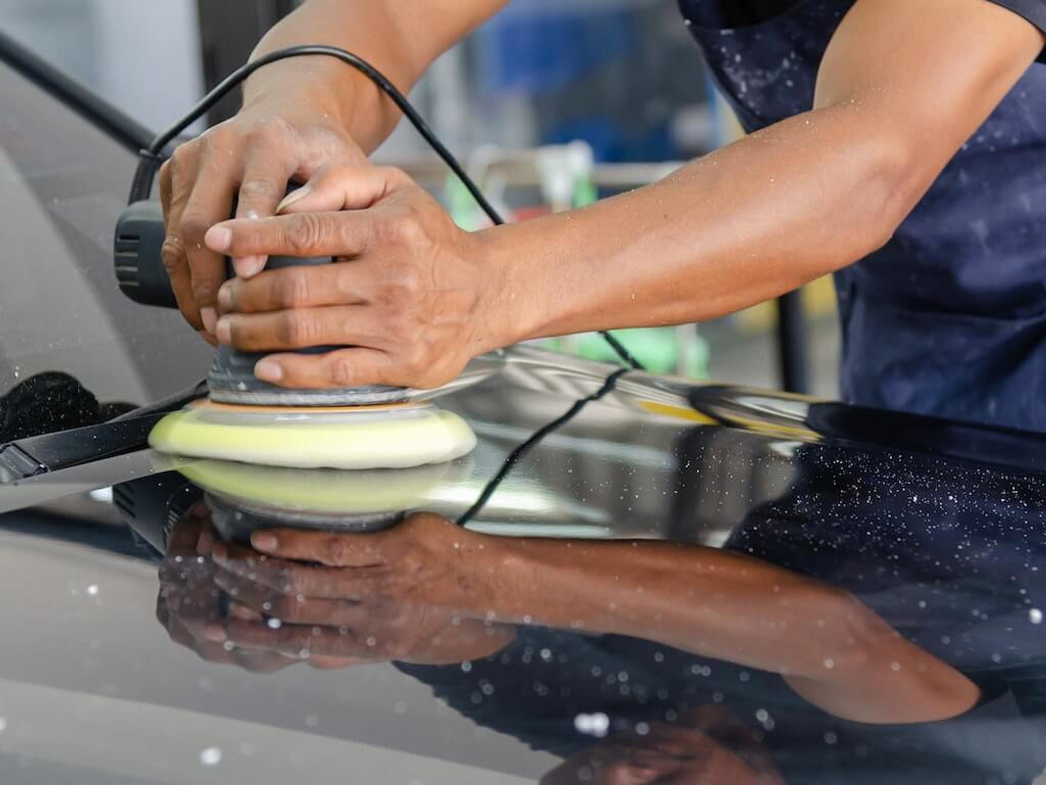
[INFO] the yellow foam polishing pad near [315, 435] distance from lens: 41.0 in
[INFO] camera depth of the spot at [368, 354]: 41.4 in
[INFO] viewer distance to the spot at [865, 222]: 45.2 in
[INFO] depth of the spot at [670, 300]: 43.9 in
[INFO] distance from camera to the spot at [157, 333]: 49.5 in
[INFO] distance from the yellow foam polishing pad near [315, 435] to the spot at [368, 354]: 2.1 in
[INFO] Euclidean the spot at [157, 333]–the spot at [865, 222]: 17.8 in
